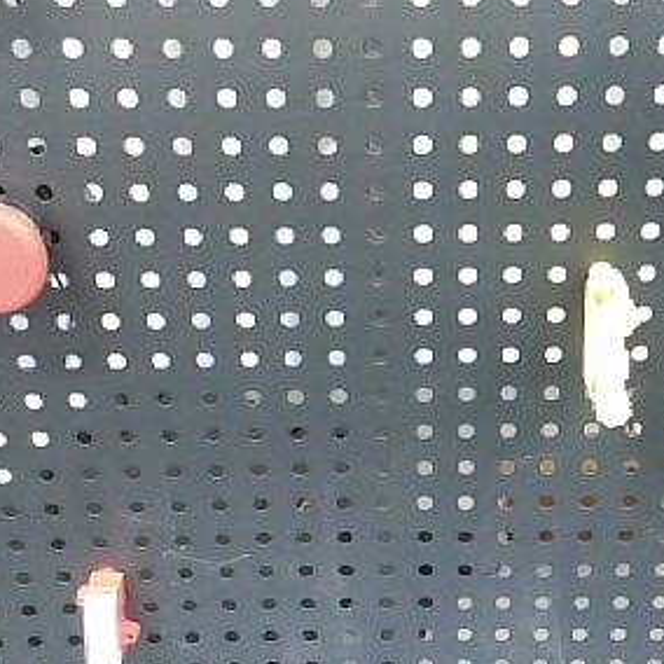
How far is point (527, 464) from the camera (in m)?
0.439
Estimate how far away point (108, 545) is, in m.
0.450
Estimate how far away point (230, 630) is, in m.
0.471
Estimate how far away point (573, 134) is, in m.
0.382
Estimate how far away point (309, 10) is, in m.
0.364
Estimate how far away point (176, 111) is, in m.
0.376
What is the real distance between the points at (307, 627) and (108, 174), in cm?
19.8
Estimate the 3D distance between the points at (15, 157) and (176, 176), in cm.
5.4
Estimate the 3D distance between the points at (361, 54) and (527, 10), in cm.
5.5
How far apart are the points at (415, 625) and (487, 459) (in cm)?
8.2
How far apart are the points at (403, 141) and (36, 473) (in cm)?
18.9
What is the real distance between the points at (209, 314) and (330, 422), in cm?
6.1
